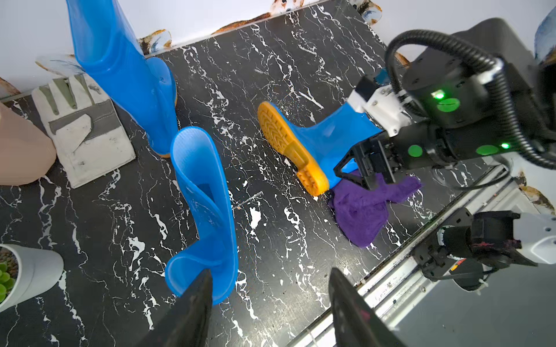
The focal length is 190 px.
Seen from the camera, of the spot at pixel <352, 20> and the spot at pixel <102, 119> the further one is the spot at pixel <352, 20>.
Judging by eye, the spot at pixel <227, 135> is forty-seven centimetres from the camera.
The distance from the camera to the spot at pixel <407, 236> comes out to forty-five centimetres.
Depth comparison of the spot at pixel <499, 138> and the spot at pixel <462, 186>: the farther is the spot at pixel <462, 186>.
The z-distance from the camera to the spot at pixel <56, 249> is thirty-six centimetres.
In the real scene, the spot at pixel <102, 119> and the spot at pixel <462, 186> are separated by ninety-one centimetres, point to point.
The actual distance between the spot at pixel <56, 249> and the spot at pixel <227, 135> is close to thirty-eight centimetres.
